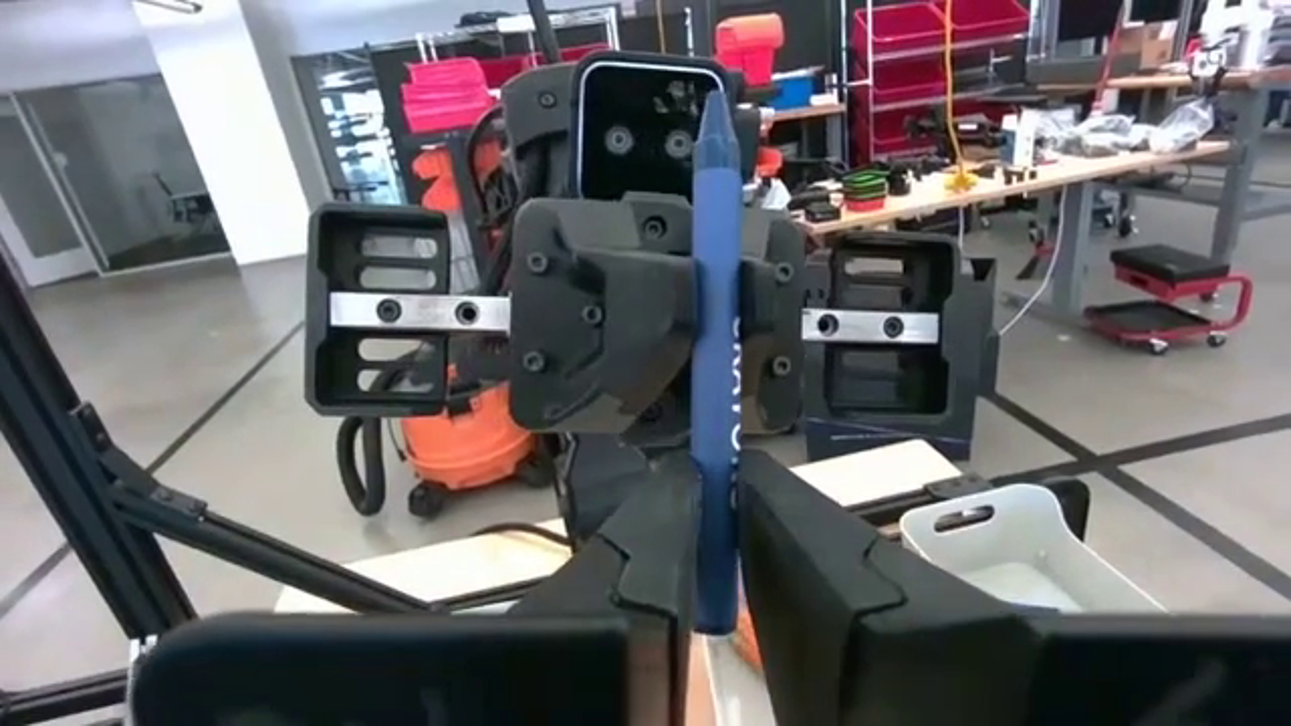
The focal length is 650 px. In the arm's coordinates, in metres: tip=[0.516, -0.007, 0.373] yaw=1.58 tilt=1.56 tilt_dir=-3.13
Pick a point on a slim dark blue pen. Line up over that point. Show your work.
Slim dark blue pen: pixel (717, 343)
Spot straight below the gripper: (711, 477)
Gap right in the image ≈ 0.004 m
Gap up in the image ≈ 0.001 m
Image right, in the arm's axes = (cos(yaw), sin(yaw)) = (cos(1.58), sin(1.58)) = (-0.009, 1.000)
Image up, in the arm's axes = (-sin(yaw), cos(yaw)) = (-1.000, -0.009)
Move = gap right × image right + gap up × image up = 0.004 × (-0.009, 1.000) + 0.001 × (-1.000, -0.009) = (-0.001, 0.004) m
Goal = tip + move = (0.516, -0.007) + (-0.001, 0.004) = (0.515, -0.003) m
Length of the move = √((-0.001)² + 0.004²) = 0.004 m
Lined up before the move (within 0.02 m)? 0.004 < 0.02, so yes
